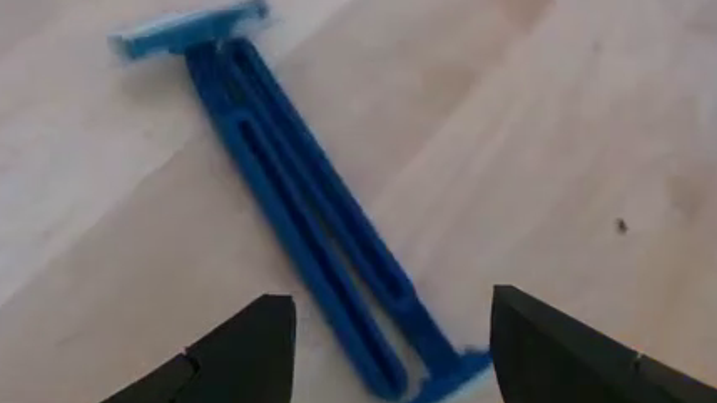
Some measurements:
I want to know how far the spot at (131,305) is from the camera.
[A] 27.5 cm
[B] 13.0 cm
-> B
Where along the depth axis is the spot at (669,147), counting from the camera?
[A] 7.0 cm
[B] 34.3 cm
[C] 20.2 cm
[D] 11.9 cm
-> C
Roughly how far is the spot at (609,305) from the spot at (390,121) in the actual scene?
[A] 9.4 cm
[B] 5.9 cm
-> A
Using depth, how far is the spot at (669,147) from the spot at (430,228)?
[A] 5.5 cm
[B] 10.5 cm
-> B
